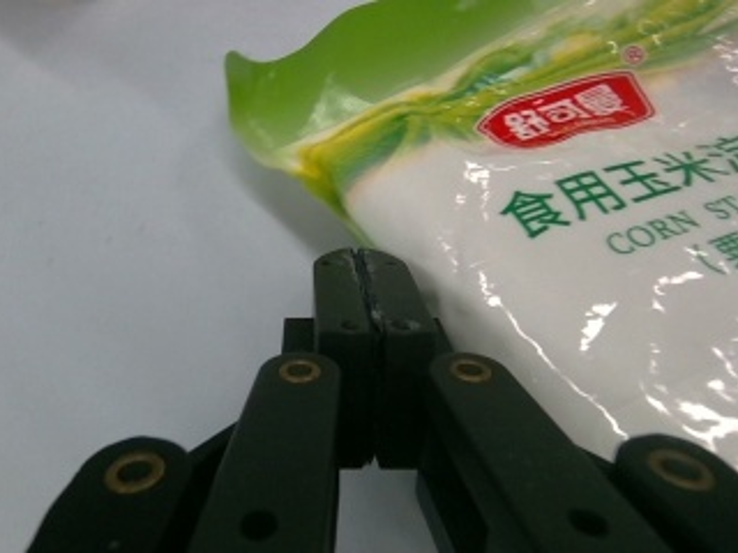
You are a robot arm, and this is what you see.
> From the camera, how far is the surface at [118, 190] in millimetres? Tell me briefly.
Roughly 144 millimeters.
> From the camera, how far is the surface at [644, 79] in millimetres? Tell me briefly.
Roughly 116 millimeters.
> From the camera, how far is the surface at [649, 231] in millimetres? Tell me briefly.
Roughly 96 millimeters.
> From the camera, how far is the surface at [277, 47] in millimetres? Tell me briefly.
Roughly 156 millimeters.
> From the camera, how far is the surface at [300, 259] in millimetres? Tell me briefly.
Roughly 131 millimeters.
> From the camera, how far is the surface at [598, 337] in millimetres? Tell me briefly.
Roughly 87 millimeters.
